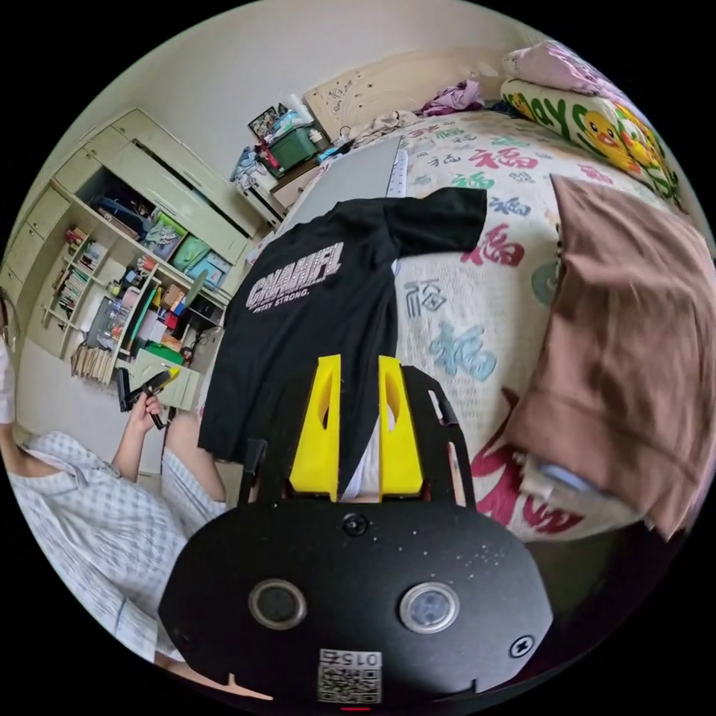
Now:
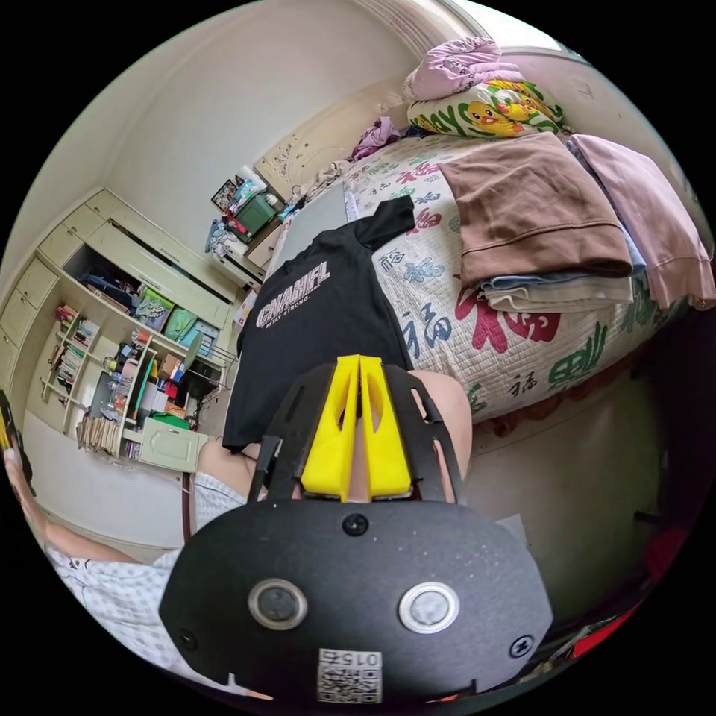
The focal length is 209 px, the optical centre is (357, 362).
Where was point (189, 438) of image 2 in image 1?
[181, 374]
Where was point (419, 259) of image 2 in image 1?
[465, 324]
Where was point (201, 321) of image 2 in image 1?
[213, 253]
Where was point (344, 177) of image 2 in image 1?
[405, 130]
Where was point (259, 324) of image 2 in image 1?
[248, 304]
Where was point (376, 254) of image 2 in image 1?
[403, 269]
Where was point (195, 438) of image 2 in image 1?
[186, 375]
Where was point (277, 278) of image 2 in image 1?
[280, 245]
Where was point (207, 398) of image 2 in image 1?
[206, 334]
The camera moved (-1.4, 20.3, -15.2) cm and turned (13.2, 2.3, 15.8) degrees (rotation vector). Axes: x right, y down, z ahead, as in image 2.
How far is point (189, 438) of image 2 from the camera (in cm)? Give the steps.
Match in image 1: (181, 374)
Lens distortion: too large to triangulate
Depth ≈ 158.6 cm
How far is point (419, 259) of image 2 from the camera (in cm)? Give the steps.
Match in image 1: (465, 324)
Lens distortion: too large to triangulate
Depth ≈ 42.6 cm
